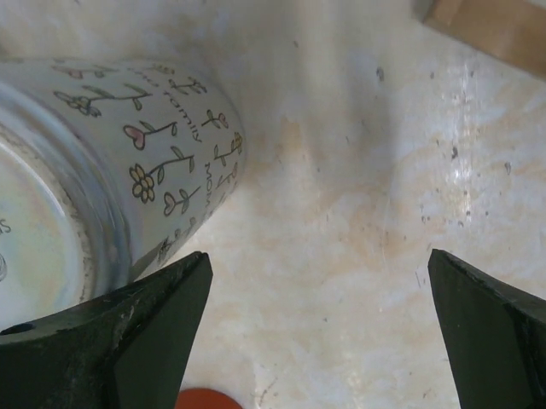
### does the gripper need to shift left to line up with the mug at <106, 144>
yes

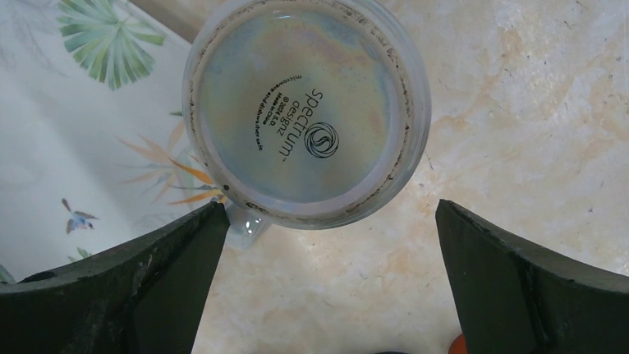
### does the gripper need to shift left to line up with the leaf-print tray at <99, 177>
yes

